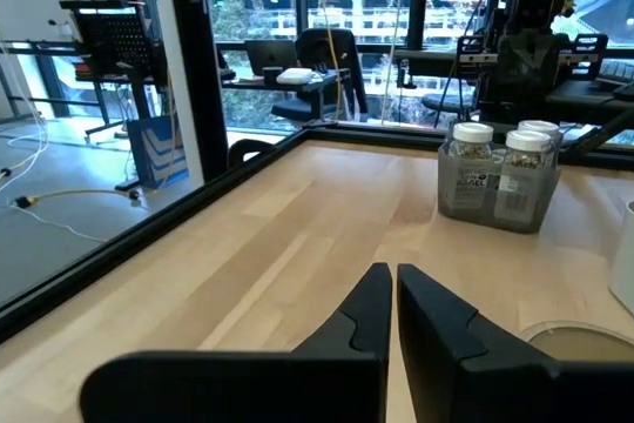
[INFO] claw tip to the white lid near [470, 133] distance (centimetres): 36.5
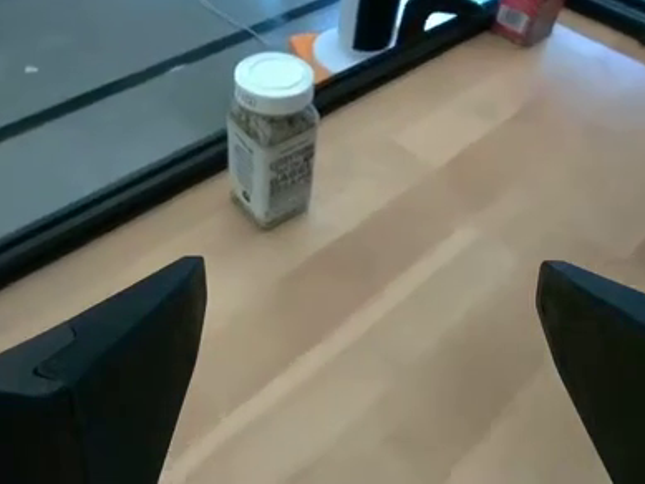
[INFO] claw tip to the jar near [274, 118] distance (centimetres): 20.2
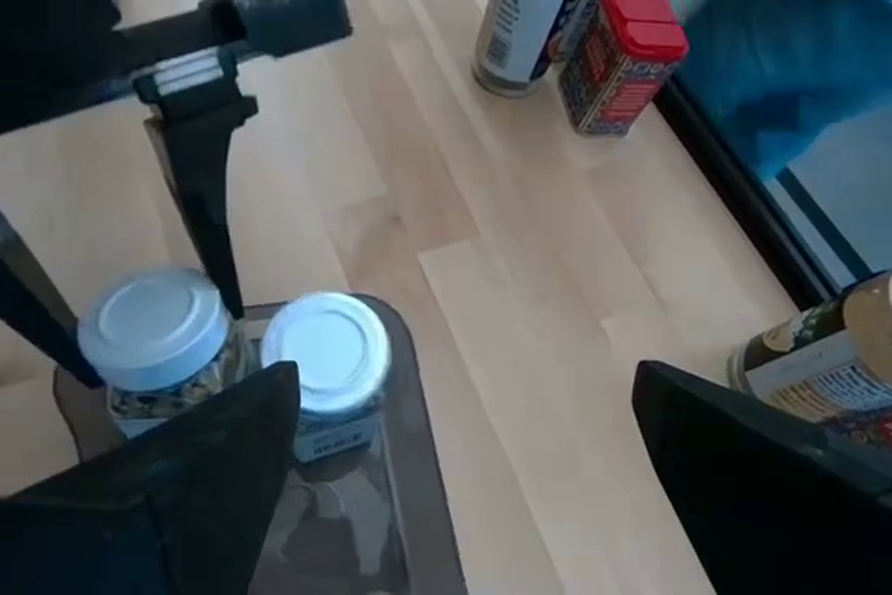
[INFO] claw tip to the white lid near [152, 328] distance (centimetres): 11.5
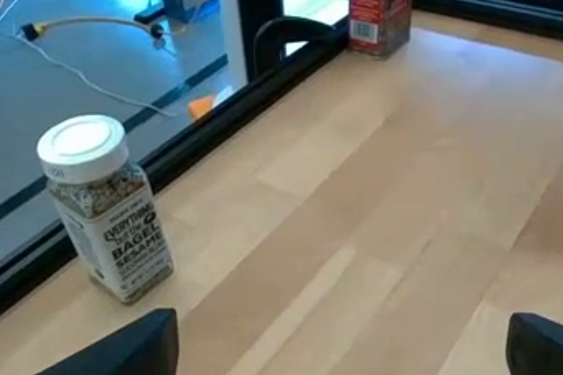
[INFO] claw tip to the white-lidded jar near [99, 188] distance (centimetres): 20.4
